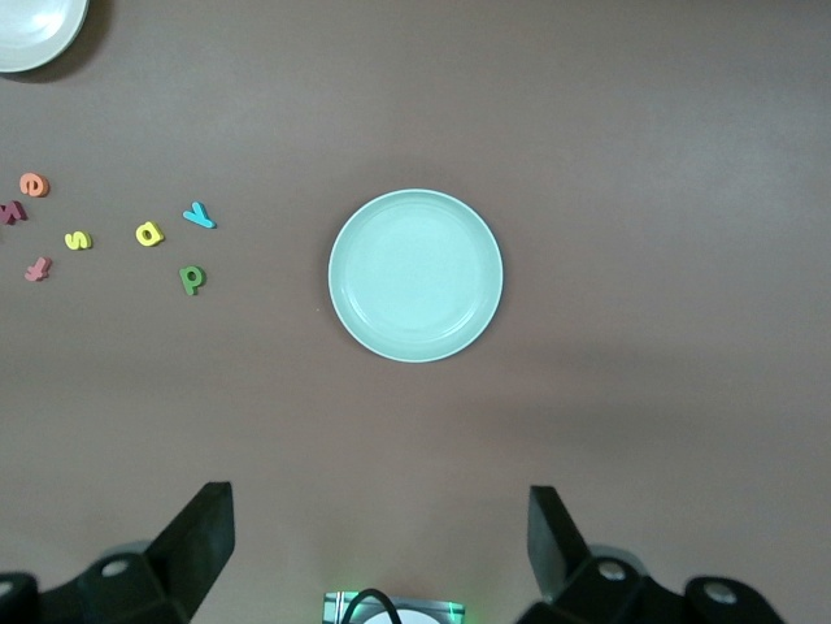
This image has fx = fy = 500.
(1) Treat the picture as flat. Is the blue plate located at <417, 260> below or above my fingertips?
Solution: above
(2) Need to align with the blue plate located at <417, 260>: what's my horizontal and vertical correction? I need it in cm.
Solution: right by 1.3, then up by 7.2
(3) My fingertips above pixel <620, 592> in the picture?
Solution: yes
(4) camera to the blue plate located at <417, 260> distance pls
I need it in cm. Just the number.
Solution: 58.7
